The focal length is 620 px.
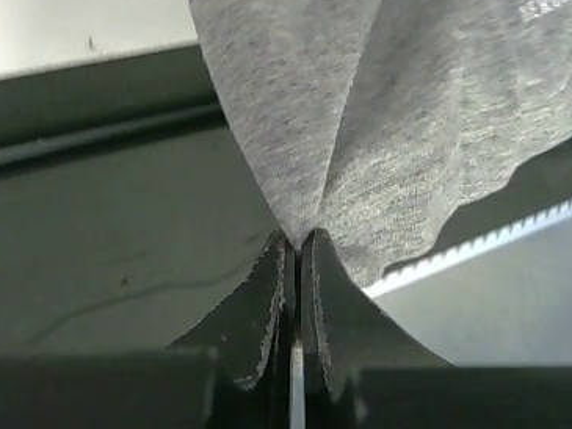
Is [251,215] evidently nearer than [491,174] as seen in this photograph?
No

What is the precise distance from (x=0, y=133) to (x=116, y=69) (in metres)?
0.045

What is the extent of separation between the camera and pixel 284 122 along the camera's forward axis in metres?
0.155

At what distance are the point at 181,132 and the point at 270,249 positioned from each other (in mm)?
128

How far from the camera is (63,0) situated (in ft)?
0.654

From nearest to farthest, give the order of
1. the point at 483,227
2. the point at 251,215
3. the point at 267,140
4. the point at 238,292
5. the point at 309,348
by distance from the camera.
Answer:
the point at 309,348
the point at 238,292
the point at 267,140
the point at 251,215
the point at 483,227

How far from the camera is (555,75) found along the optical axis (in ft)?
0.676

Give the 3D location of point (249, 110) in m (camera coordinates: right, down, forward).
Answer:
(-0.009, -0.027, 0.155)

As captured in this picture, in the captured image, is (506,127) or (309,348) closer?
(309,348)

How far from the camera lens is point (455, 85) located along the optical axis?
0.629ft

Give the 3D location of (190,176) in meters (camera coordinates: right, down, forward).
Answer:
(-0.039, -0.016, 0.255)

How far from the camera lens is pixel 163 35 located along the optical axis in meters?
0.221

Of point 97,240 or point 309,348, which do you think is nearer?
point 309,348

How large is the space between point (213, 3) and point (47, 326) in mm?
160

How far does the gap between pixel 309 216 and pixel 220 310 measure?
5.3 centimetres

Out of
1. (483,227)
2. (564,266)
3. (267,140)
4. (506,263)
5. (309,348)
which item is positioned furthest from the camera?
(564,266)

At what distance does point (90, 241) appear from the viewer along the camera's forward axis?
0.247 meters

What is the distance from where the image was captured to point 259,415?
45 mm

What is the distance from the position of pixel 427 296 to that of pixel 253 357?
1.039 ft

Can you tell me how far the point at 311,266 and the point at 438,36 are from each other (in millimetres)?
109

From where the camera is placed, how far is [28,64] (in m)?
0.205

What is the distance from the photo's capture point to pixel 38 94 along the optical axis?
0.691 feet

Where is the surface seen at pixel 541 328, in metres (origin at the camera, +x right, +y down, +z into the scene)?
(0.199, 0.088, 0.477)
